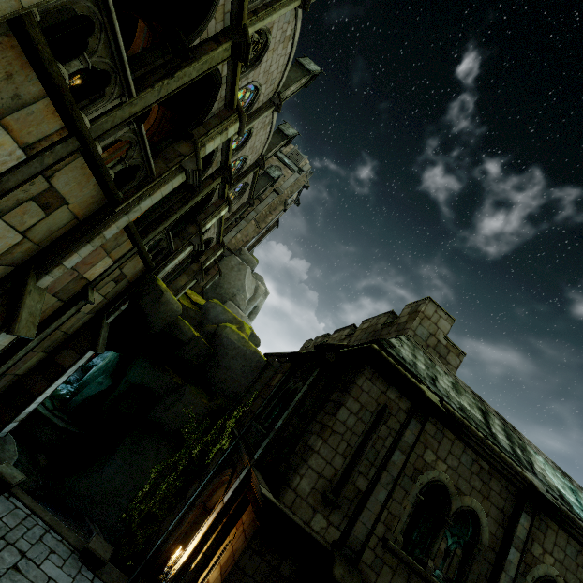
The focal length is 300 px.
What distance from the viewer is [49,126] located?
594cm

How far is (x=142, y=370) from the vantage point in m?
18.2

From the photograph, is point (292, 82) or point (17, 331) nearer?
point (17, 331)

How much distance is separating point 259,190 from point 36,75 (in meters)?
26.6

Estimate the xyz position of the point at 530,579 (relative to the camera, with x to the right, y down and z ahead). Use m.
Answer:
(5.97, 7.21, 7.43)

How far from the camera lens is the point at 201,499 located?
1079cm

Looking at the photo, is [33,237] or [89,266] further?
[89,266]

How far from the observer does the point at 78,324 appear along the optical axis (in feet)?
42.3

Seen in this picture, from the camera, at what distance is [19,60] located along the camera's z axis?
483 cm

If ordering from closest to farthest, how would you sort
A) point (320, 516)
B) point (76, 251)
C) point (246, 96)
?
point (320, 516), point (76, 251), point (246, 96)

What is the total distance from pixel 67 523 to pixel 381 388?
45.0ft

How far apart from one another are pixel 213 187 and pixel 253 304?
2211 centimetres

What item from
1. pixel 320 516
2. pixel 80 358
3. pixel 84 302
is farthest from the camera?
pixel 80 358

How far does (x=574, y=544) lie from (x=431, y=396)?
562 cm

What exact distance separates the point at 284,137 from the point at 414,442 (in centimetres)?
2551

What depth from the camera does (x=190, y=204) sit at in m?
13.4

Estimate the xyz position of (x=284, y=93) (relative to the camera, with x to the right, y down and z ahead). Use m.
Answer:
(-0.44, -13.20, 20.00)

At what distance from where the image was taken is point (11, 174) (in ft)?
19.7

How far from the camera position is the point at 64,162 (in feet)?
22.3

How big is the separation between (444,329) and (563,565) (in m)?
6.69

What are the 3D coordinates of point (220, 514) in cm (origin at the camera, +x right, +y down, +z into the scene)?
(-184, 582, 786)

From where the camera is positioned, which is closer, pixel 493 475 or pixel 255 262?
pixel 493 475

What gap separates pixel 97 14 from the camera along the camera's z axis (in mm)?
5199
